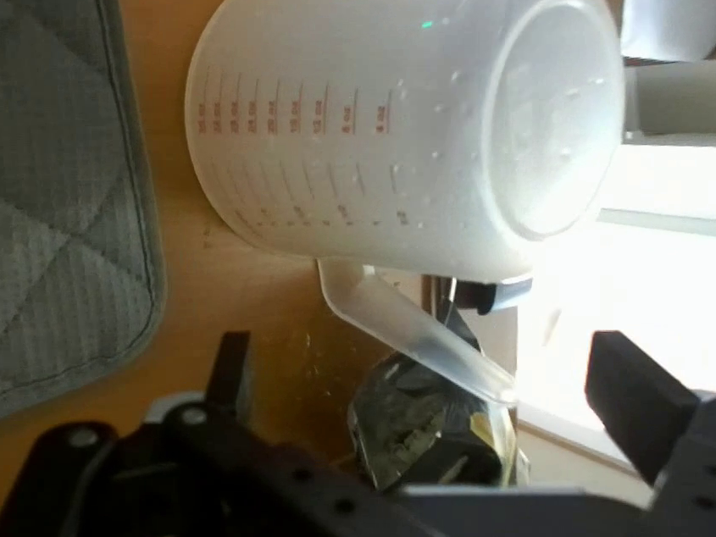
farther from viewpoint the point at (652, 418) vs the point at (665, 330): The point at (665, 330).
distance from camera to the point at (222, 33): 232 mm.
the point at (689, 125) depth beyond the point at (383, 246): 1669 mm.
distance camera to the point at (1, 169): 196 mm.
the point at (25, 327) z-depth: 209 mm.
